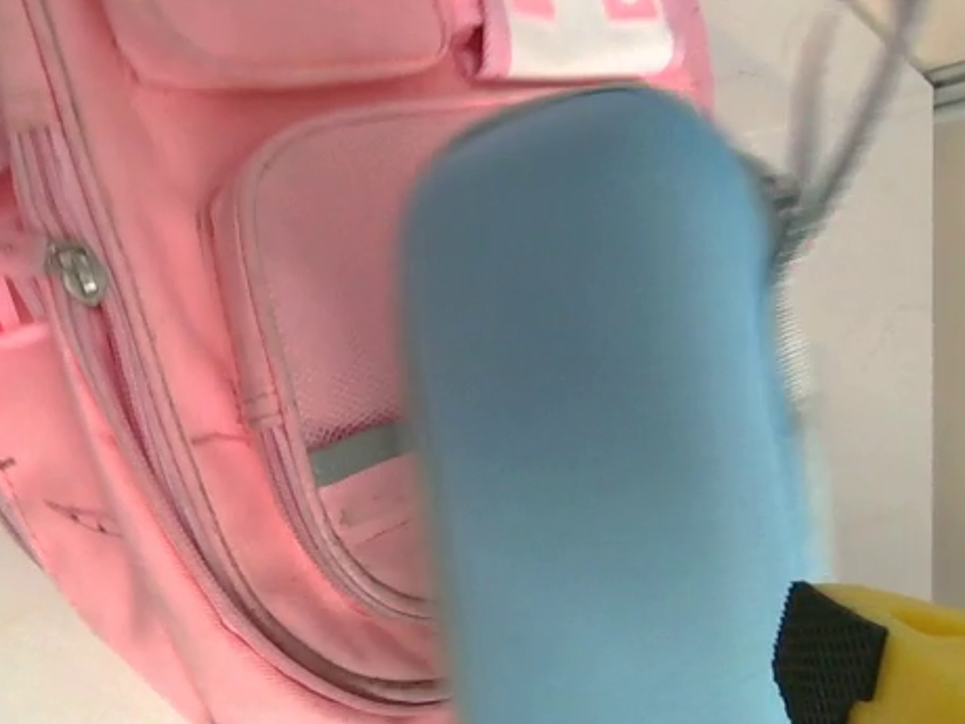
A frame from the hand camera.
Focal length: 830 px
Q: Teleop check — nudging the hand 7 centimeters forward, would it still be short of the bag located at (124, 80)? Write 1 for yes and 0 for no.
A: 1
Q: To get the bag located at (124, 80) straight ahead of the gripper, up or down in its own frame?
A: Move the gripper up.
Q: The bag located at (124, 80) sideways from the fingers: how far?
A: Maybe 6.1 centimeters left.
